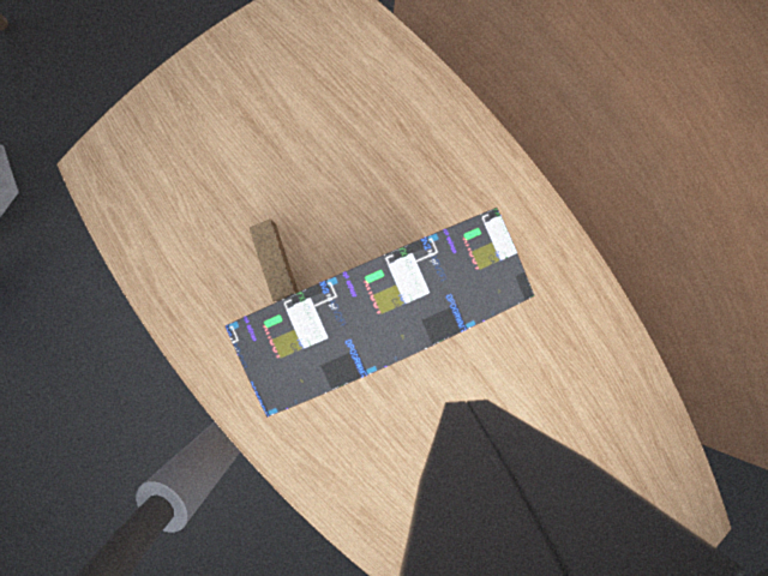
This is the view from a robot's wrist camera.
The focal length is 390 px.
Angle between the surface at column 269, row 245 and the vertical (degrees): 90°
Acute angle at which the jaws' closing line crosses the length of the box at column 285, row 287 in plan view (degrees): 72°
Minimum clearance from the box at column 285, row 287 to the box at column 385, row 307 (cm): 2 cm
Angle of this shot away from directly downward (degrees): 4°
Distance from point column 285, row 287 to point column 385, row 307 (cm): 24 cm
